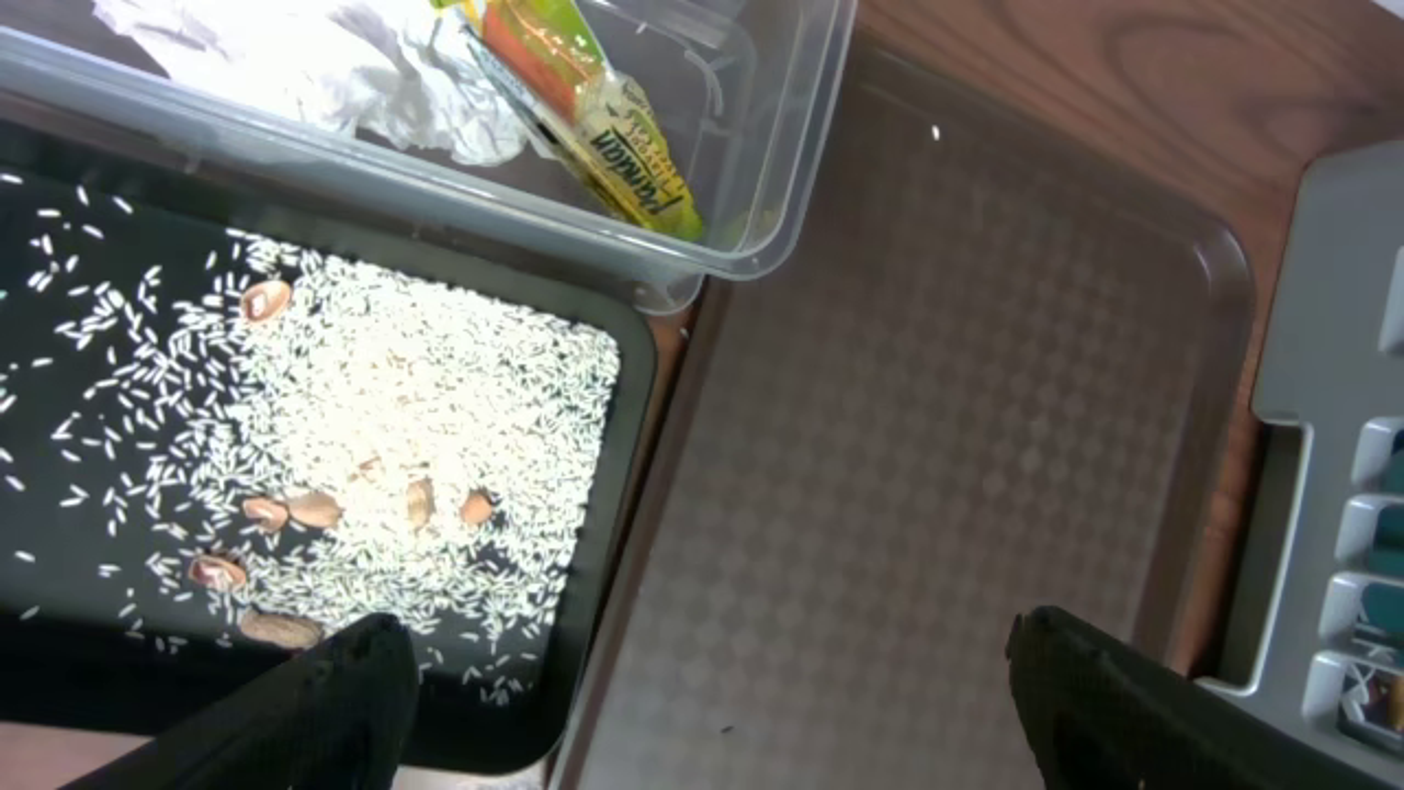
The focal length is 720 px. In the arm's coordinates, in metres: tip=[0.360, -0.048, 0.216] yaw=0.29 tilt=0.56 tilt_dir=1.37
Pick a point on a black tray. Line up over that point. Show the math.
Black tray: pixel (95, 683)
Where the gripper would land: (560, 487)
Gap right in the image ≈ -0.166 m
Gap up in the image ≈ -0.068 m
Image right, in the arm's axes = (cos(yaw), sin(yaw)) = (cos(0.29), sin(0.29)) = (0.958, 0.286)
Image up, in the arm's axes = (-sin(yaw), cos(yaw)) = (-0.286, 0.958)
Move = gap right × image right + gap up × image up = -0.166 × (0.958, 0.286) + (-0.068) × (-0.286, 0.958) = (-0.140, -0.113) m
Goal = tip + move = (0.360, -0.048) + (-0.140, -0.113) = (0.220, -0.161) m
Length of the move = √((-0.140)² + (-0.113)²) = 0.180 m
Already lined up (within 0.02 m)? 0.180 ≥ 0.02, so no
